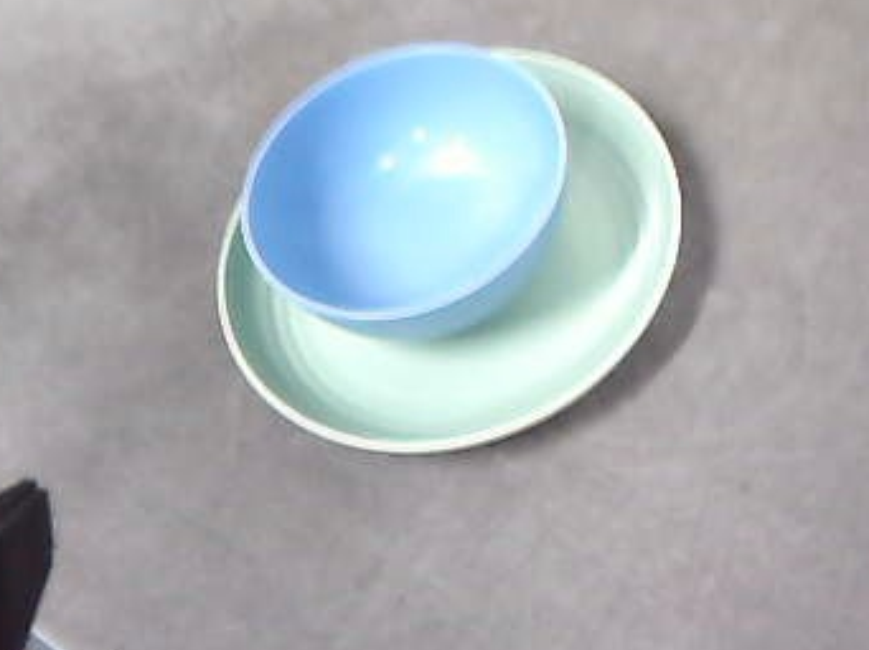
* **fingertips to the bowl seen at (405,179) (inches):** 15.3
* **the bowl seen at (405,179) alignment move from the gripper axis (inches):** left 1.1, down 3.4
